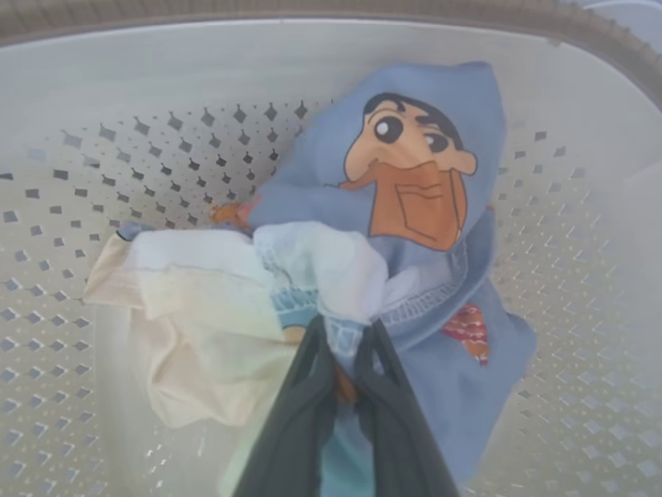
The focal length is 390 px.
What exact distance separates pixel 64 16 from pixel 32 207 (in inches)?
2.68

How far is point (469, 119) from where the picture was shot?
0.441ft

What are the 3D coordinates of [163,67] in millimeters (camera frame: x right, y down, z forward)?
(-57, -62, 141)

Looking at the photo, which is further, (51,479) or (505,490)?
(505,490)

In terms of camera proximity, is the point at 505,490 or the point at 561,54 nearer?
the point at 561,54

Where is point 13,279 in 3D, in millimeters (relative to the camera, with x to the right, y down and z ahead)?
(-117, 11, 148)

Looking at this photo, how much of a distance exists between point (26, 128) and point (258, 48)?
82mm

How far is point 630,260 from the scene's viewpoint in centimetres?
18.3

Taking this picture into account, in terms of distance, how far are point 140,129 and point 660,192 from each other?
0.730 feet

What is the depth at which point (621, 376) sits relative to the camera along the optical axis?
0.610 ft

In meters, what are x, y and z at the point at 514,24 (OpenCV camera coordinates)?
(0.068, -0.083, 0.144)

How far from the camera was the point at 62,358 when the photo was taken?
16.6cm

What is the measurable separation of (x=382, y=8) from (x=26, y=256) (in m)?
0.159

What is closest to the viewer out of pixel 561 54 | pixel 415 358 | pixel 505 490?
pixel 415 358

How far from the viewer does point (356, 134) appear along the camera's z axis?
0.135m

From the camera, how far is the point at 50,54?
0.130 meters

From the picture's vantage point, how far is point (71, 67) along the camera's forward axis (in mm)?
133

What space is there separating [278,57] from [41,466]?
17.5 centimetres

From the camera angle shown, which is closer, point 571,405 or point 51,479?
point 51,479

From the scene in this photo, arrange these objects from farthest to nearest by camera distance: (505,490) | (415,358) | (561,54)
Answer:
(505,490), (561,54), (415,358)

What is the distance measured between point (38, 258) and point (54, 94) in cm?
6.4

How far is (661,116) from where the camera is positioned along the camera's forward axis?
149 mm

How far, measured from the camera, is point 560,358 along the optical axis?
218 millimetres
